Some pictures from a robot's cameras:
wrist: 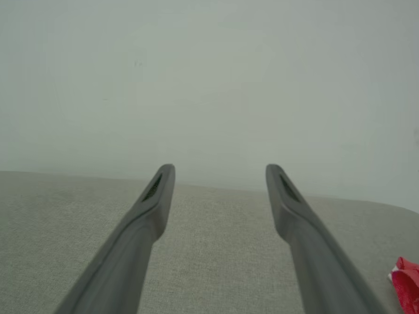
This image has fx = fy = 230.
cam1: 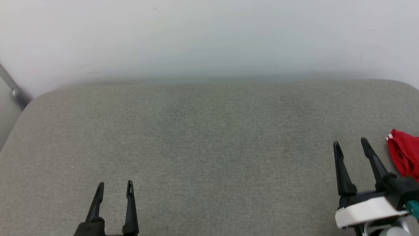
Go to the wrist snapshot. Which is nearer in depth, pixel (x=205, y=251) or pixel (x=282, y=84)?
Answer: pixel (x=205, y=251)
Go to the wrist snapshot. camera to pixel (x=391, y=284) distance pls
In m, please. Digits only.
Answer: 0.261
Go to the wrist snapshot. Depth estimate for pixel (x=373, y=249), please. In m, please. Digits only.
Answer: 0.316
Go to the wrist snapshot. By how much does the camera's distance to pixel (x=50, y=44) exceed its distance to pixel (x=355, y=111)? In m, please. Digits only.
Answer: 0.083
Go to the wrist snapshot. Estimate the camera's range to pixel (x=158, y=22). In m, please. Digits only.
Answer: 0.551
